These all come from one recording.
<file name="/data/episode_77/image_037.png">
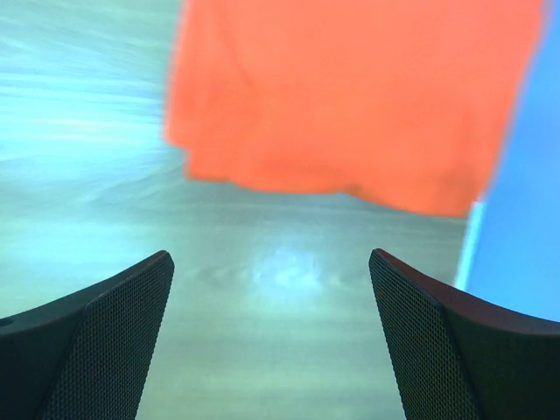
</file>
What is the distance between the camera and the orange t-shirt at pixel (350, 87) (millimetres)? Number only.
265
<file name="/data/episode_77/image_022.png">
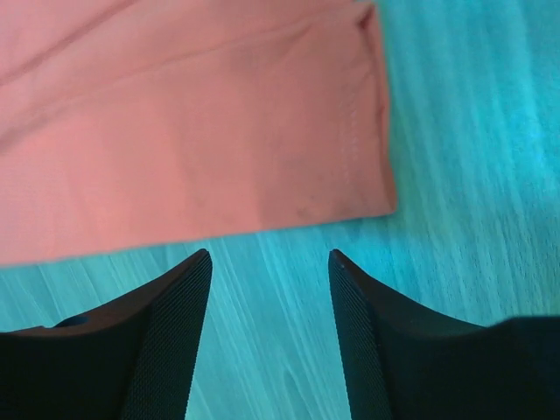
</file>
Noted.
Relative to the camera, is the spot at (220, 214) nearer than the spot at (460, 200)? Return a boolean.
False
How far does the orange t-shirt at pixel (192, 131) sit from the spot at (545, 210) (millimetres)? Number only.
180
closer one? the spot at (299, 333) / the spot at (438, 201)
spot at (438, 201)
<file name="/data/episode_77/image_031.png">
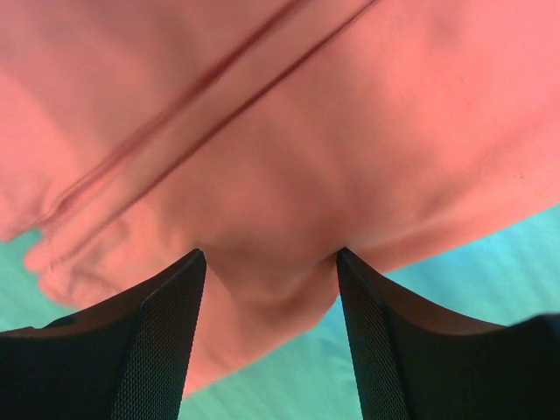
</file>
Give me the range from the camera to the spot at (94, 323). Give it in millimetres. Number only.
75
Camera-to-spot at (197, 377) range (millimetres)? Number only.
189
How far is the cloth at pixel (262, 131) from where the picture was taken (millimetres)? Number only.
129
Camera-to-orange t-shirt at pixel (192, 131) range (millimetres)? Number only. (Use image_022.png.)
198
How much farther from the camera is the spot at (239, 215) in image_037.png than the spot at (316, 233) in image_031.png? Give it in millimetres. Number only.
140
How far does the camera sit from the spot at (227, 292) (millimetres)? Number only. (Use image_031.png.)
162
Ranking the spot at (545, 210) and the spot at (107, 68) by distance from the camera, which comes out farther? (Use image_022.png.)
spot at (107, 68)
